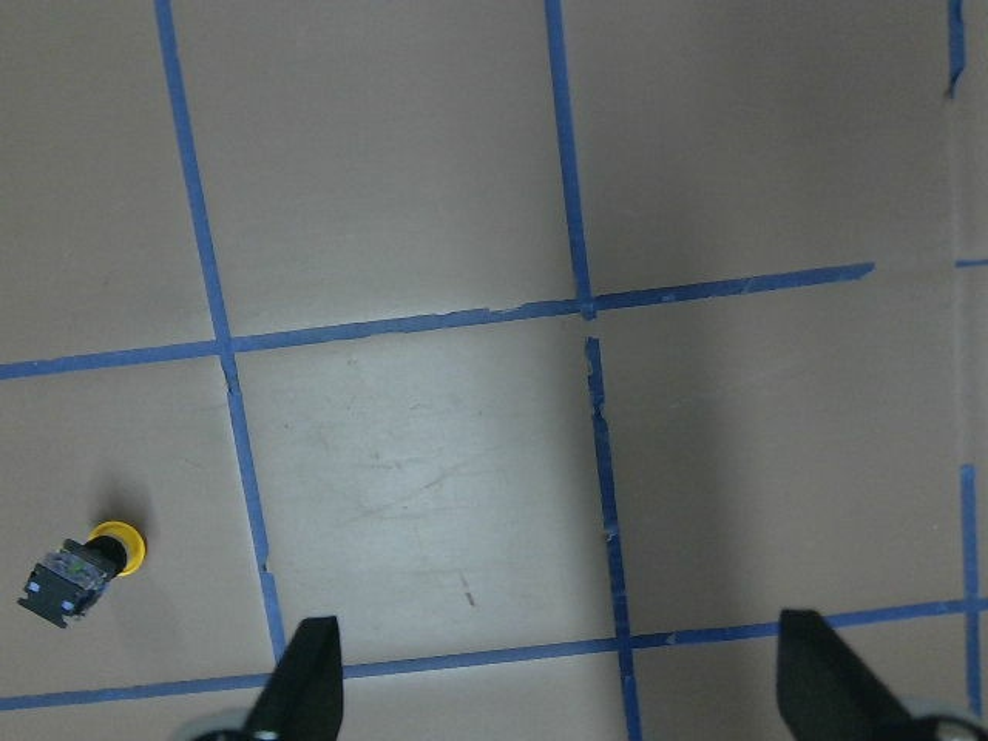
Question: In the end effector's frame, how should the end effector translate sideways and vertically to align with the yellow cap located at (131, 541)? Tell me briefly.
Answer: You'd move 26.4 cm to the left and 9.3 cm down.

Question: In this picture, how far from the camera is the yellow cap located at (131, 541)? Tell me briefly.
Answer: About 48.6 cm from the camera.

